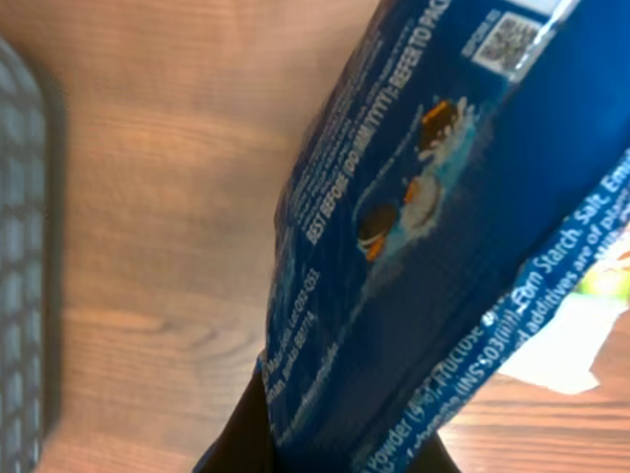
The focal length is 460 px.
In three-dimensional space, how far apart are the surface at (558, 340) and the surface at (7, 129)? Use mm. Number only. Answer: 375
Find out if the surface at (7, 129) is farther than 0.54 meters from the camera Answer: no
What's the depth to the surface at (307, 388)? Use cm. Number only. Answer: 6.7
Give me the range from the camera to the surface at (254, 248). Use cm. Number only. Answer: 35.6
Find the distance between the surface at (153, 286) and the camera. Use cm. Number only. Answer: 37.2
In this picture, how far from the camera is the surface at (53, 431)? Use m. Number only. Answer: 0.410
